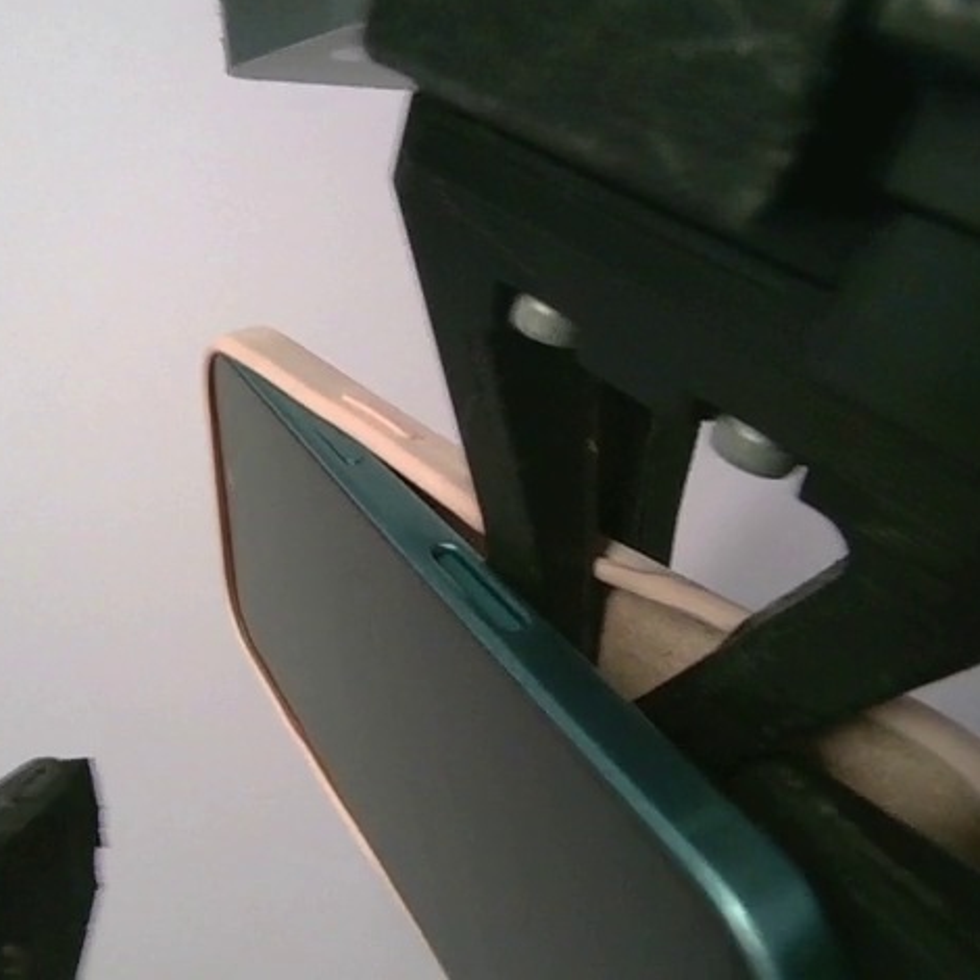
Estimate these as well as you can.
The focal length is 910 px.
<question>Is the pale pink soft phone case seen at x=899, y=755 more than 7.1 cm distant from the gripper fingertips along a straight line? Answer yes or no.</question>
<answer>No</answer>
<question>To reach the pale pink soft phone case seen at x=899, y=755, does the teal phone seen at x=568, y=853 need to go left or right, judging by the image?</question>
<answer>right</answer>
